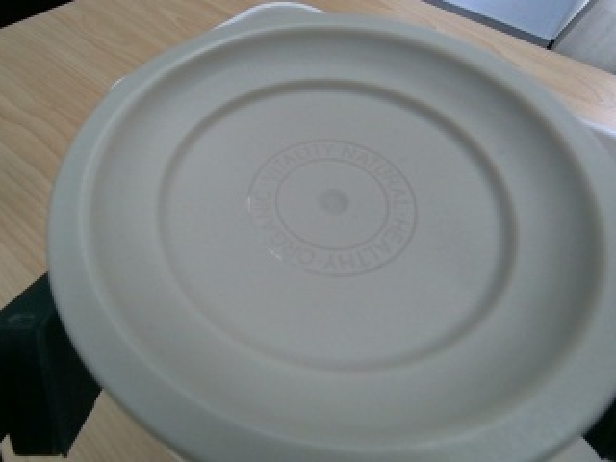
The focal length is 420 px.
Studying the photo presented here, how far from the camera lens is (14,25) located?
370 mm

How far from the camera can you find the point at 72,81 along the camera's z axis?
0.33 meters

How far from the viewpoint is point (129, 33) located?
37.5 centimetres

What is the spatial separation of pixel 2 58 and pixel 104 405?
1.069 feet

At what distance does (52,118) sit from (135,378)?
0.32 meters

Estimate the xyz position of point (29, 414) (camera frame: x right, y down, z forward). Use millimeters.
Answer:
(-47, 31, 66)

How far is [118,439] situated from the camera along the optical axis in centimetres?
17.8

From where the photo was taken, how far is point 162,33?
1.243ft

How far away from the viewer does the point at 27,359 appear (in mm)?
63

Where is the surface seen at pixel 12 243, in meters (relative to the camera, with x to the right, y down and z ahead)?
(-0.175, 0.007, 0.233)

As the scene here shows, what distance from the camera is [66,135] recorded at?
0.29m

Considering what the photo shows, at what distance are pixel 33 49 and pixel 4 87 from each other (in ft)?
0.18

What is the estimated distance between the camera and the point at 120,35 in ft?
1.22

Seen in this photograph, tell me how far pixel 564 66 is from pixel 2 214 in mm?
463

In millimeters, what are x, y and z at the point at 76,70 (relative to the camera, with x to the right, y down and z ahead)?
(-196, -136, 337)

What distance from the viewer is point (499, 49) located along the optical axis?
0.40 meters
